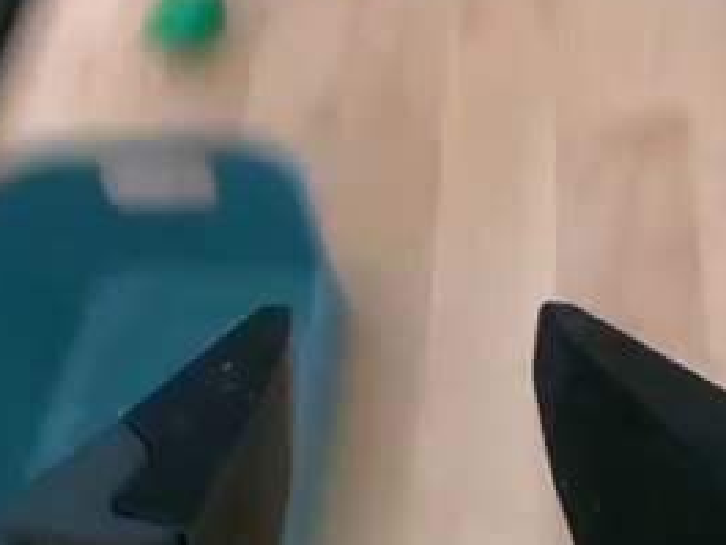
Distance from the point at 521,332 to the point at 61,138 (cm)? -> 26 centimeters
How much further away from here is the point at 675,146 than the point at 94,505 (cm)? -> 26 centimeters
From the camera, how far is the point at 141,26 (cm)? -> 47 centimeters
